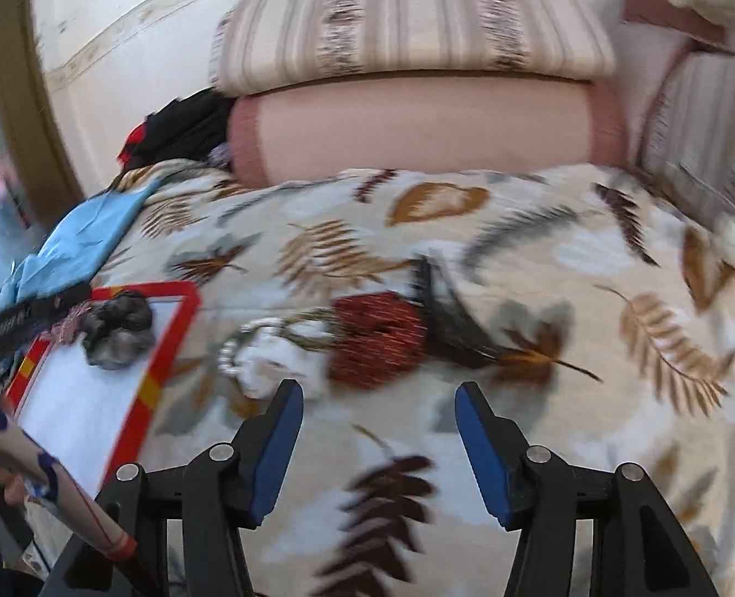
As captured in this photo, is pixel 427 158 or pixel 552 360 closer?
pixel 552 360

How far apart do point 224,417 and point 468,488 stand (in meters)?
0.194

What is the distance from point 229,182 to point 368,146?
0.299 m

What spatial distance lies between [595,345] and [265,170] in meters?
0.618

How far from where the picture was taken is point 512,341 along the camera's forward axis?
0.269m

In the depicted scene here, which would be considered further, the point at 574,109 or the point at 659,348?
the point at 574,109

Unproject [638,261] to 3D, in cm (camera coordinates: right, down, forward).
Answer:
(32.2, -4.5, 30.3)

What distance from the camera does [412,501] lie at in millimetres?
184

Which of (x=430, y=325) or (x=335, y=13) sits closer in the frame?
(x=430, y=325)

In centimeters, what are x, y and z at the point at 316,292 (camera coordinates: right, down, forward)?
(-5.2, -0.6, 34.3)

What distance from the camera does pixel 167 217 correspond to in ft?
1.775

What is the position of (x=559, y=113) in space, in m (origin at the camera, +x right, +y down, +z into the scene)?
(0.342, -0.336, 0.466)

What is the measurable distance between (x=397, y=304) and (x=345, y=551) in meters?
0.193

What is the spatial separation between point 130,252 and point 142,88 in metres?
0.721

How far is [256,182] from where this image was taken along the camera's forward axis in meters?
0.627

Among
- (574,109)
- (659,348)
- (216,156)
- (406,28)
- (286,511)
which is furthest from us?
(216,156)

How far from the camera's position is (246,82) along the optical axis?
49.1 centimetres

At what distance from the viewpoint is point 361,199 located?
0.479 m

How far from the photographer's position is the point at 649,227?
34.1 centimetres

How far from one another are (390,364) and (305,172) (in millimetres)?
476

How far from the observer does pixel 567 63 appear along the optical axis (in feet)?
1.247

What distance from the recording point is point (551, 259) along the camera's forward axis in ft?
1.083

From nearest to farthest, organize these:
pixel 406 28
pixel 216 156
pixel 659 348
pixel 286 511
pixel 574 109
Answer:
pixel 286 511, pixel 659 348, pixel 406 28, pixel 574 109, pixel 216 156
